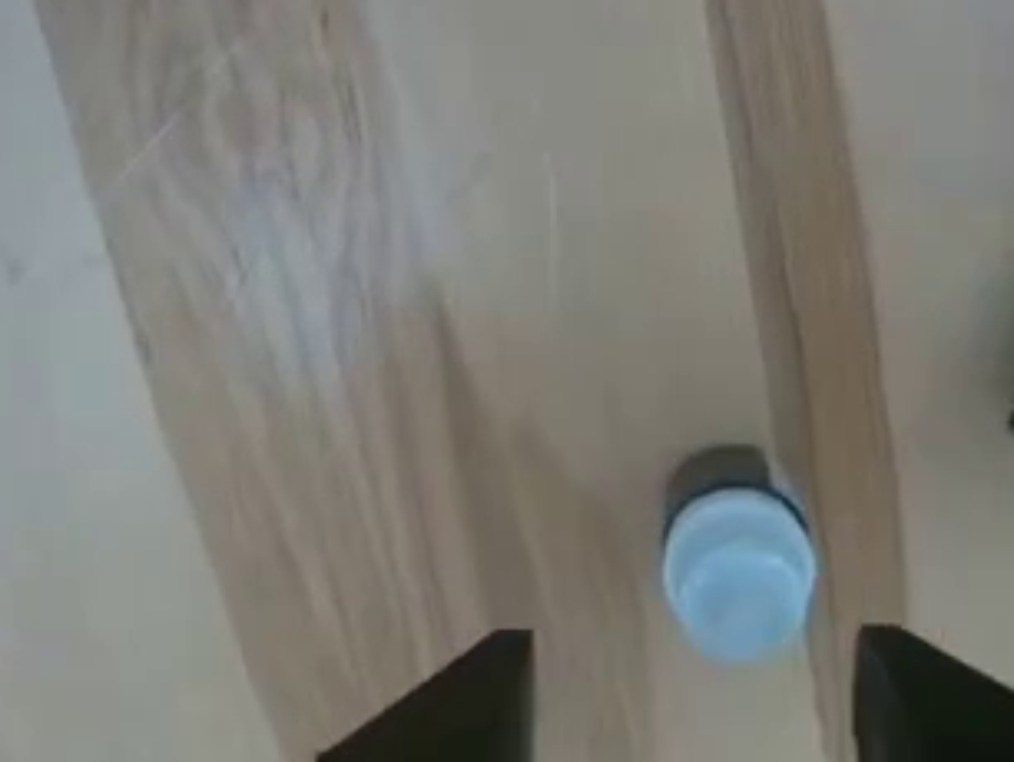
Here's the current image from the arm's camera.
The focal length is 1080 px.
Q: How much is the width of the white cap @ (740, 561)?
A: 1.7 centimeters
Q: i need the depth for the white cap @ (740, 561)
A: 12.3 centimeters
